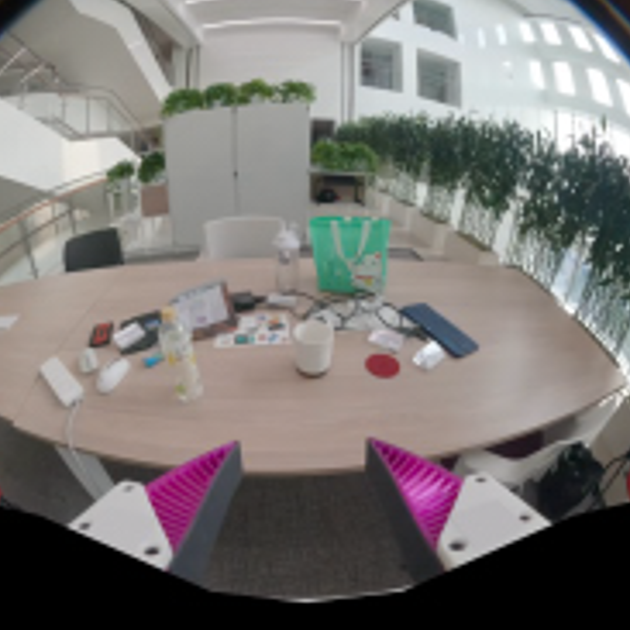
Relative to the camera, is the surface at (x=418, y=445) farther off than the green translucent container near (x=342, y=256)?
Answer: no
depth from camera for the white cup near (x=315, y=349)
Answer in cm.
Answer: roughly 66.0 cm
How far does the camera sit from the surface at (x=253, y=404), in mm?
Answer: roughly 626 mm
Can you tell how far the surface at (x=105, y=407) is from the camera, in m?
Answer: roughly 0.564 m
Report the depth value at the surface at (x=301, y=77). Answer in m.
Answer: roughly 6.222 m
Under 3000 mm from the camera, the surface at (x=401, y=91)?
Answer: no
